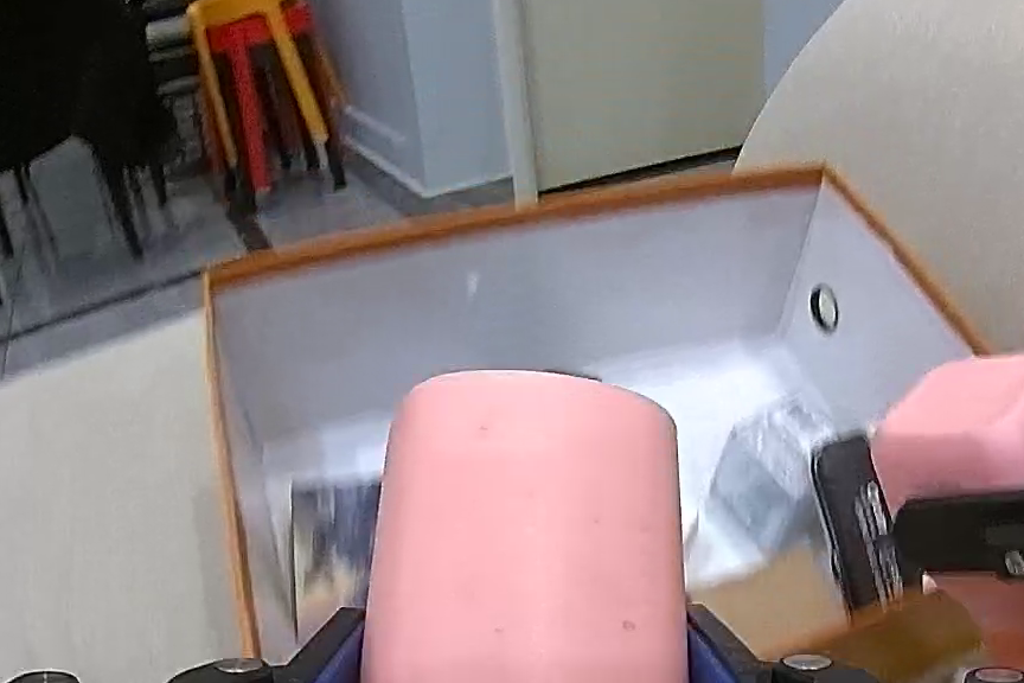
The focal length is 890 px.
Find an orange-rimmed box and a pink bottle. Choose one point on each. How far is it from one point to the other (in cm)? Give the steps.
Orange-rimmed box: at (714, 295), depth: about 43.5 cm
Pink bottle: at (523, 653), depth: about 10.8 cm
Gap in the image plane: about 12.8 cm
Depth gap = 43.5 - 10.8 = 32.7 cm
Straight-line distance = sqrt(gap in the image plane^2 + depth gap^2) = sqrt(12.8^2 + 32.7^2) = 35.1 cm
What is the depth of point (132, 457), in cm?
41.6
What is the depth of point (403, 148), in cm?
191.6
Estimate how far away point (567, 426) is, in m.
0.125
